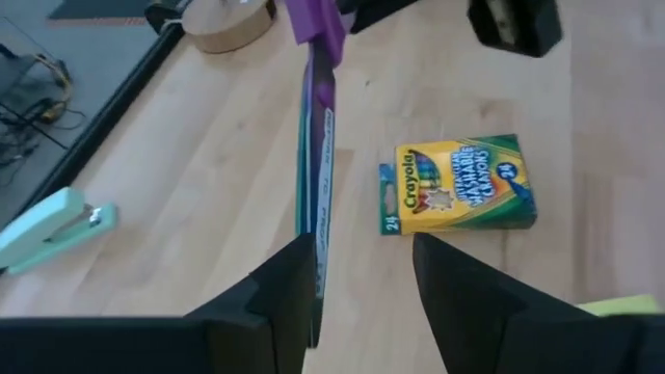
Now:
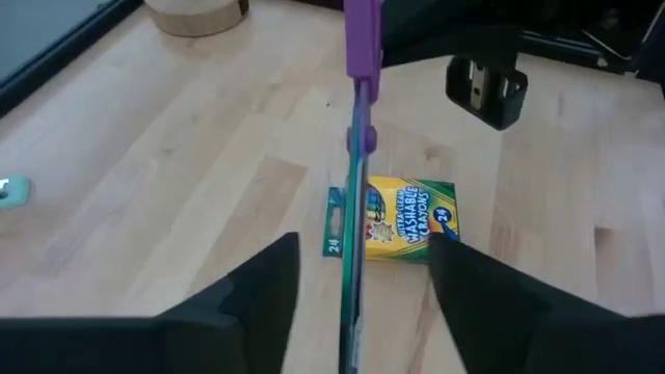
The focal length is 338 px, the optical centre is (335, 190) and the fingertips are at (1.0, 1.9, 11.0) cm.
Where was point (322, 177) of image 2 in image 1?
[371, 156]
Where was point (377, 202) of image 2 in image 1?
[430, 169]
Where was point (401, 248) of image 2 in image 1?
[463, 214]
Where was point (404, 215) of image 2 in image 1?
[463, 178]
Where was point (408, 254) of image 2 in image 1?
[472, 219]
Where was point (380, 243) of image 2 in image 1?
[439, 212]
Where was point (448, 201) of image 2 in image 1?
[512, 154]
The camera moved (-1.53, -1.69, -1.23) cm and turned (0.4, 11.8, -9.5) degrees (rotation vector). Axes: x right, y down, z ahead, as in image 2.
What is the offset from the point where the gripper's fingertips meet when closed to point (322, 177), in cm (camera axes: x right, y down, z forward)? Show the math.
Match in image 1: (371, 156)
Lens distortion: small
Without the rotation = (371, 156) rotated by (-0.4, -11.8, 9.5) degrees = (306, 159)
Disparity in y = 159 - 177 = -18 px
Pixels from centre = 159 - 190 = -31 px
Depth = (focal length * move down - pixels from centre * move ahead) / disparity = (338 * (-1.69) - (-31) * (-1.23)) / (-18) = (-571.22 - 38.13) / (-18) = -609.35 / (-18) = 33.9 cm
Right of the camera = (x - centre x) * depth / focal length = (322 - 335) * 33.9 / 338 = -1.3 cm
Down from the camera = (y - centre y) * depth / focal length = (177 - 190) * 33.9 / 338 = -1.3 cm
From the fingertips = (right, down, depth) - fingertips = (-1.3, -1.3, 33.9) - (1.0, 1.9, 11.0) = (-2.3, -3.2, 22.9) cm
Is that point where the fingertips would close? no
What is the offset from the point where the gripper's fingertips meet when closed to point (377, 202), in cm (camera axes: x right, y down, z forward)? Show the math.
Match in image 1: (430, 169)
Lens distortion: small
Without the rotation = (430, 169) rotated by (-0.4, -11.8, 9.5) degrees = (360, 182)
Disparity in y = 182 - 202 = -20 px
Pixels from centre = 182 - 190 = -8 px
Depth = (focal length * move down - pixels from centre * move ahead) / disparity = (338 * (-1.69) - (-8) * (-1.23)) / (-20) = (-571.22 - 9.84) / (-20) = -581.06 / (-20) = 29.1 cm
Right of the camera = (x - centre x) * depth / focal length = (377 - 335) * 29.1 / 338 = 3.6 cm
Down from the camera = (y - centre y) * depth / focal length = (202 - 190) * 29.1 / 338 = 1.0 cm
From the fingertips = (right, down, depth) - fingertips = (3.6, 1.0, 29.1) - (1.0, 1.9, 11.0) = (2.6, -0.9, 18.1) cm
Is that point where the fingertips would close? no
